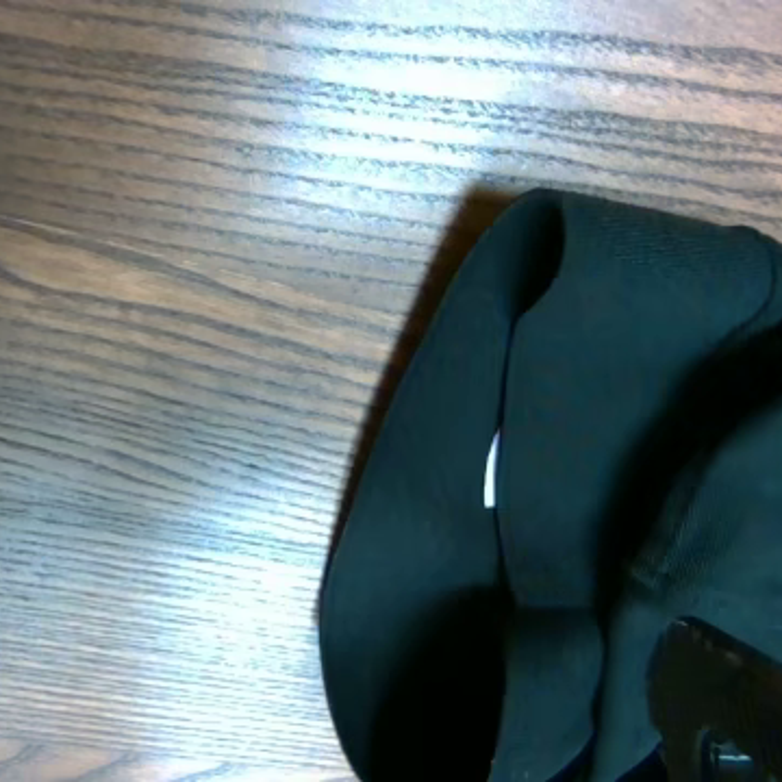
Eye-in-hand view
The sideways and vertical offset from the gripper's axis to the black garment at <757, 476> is 12 cm to the right and 4 cm down.
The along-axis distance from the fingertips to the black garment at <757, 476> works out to 10 cm.
